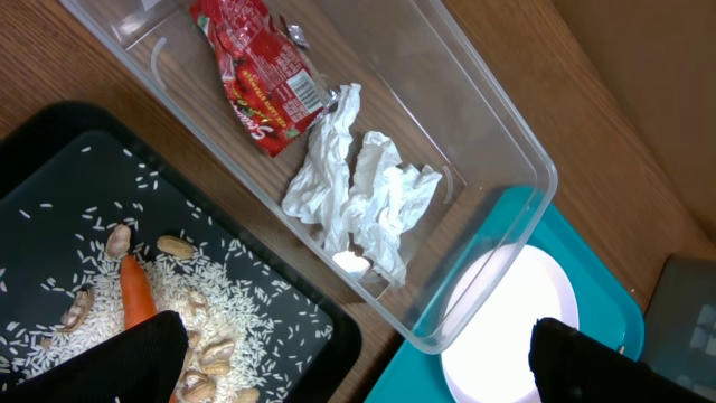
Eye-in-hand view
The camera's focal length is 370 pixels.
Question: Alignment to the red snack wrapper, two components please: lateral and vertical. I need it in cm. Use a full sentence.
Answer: Centering the claw on the red snack wrapper means moving it 6.9 centimeters left and 3.0 centimeters up.

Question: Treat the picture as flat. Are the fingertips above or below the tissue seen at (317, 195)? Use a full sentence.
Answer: The fingertips appear below the tissue seen at (317, 195) in the picture.

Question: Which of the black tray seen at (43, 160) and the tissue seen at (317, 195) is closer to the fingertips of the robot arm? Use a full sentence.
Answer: Of the black tray and the tissue seen at (317, 195), the one with less distance to the fingertips is the tissue.

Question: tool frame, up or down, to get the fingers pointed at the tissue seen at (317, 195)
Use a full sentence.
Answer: In the tool frame, pointing straight at the tissue seen at (317, 195) requires the gripper to move down.

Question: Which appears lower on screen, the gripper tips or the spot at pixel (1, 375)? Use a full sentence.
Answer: The spot at pixel (1, 375) is lower in the 2D image.

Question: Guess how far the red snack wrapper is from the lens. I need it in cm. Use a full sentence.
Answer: The red snack wrapper has a depth from the camera of 28.1 centimeters.

